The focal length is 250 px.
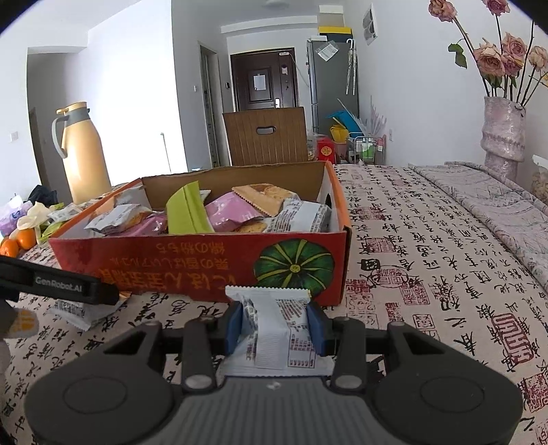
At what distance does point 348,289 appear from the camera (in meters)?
0.216

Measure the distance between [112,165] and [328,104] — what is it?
2759 mm

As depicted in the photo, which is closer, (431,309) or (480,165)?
(431,309)

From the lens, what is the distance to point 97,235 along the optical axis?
273 mm

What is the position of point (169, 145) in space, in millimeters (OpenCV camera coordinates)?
(-1177, -1136, 2517)

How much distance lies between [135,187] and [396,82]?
170.1 centimetres

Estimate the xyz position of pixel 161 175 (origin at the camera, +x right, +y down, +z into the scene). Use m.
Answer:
(-0.192, -0.122, 0.392)

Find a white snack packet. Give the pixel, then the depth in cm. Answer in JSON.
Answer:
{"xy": [277, 329], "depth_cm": 11.4}

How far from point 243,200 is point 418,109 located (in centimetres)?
134.8

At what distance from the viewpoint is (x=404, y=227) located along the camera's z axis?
1.008 feet

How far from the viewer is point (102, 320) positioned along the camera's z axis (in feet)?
0.643

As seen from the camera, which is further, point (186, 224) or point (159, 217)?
point (159, 217)

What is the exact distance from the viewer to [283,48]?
346.8 centimetres

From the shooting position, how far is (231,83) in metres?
3.875

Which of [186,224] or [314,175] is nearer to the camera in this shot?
[186,224]

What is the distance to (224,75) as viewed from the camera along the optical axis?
3542mm

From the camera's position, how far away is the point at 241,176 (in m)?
0.377

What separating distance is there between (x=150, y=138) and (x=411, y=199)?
2904 millimetres
